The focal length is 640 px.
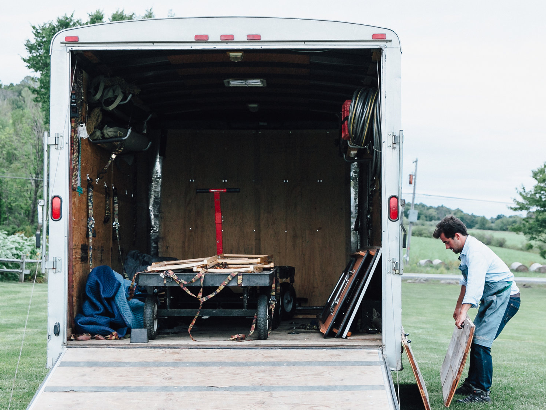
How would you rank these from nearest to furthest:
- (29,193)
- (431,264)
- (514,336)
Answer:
(514,336), (431,264), (29,193)

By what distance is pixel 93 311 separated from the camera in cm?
585

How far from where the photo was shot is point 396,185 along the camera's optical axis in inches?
199

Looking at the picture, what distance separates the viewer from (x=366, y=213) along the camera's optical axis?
7909 mm

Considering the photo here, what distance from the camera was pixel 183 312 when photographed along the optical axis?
5.93 m

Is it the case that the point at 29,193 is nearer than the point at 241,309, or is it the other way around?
the point at 241,309

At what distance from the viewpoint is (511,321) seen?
1571 cm

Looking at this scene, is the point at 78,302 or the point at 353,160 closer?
the point at 78,302

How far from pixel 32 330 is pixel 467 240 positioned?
845cm

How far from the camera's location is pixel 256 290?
754 cm

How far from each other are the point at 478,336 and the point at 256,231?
384 centimetres

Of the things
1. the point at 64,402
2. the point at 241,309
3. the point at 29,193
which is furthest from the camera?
the point at 29,193

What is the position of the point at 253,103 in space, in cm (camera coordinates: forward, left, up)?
(811, 24, 125)

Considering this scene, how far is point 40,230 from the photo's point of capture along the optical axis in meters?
4.99

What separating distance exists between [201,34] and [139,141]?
2874mm

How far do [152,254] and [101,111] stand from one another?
263cm

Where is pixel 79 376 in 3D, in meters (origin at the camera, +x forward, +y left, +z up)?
(4.73, 1.42, -1.26)

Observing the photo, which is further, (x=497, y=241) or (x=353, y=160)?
(x=497, y=241)

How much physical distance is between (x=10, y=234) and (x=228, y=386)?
39.8 meters

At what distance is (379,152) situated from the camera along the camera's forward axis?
6.66 m

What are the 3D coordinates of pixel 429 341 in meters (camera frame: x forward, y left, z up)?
(10.96, -2.72, -2.36)

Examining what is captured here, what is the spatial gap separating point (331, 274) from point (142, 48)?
4435 millimetres

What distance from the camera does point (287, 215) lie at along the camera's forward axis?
349 inches
